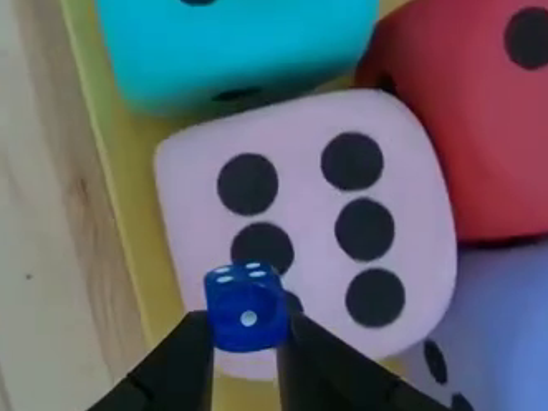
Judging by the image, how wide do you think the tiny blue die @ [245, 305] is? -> 0.014 meters.
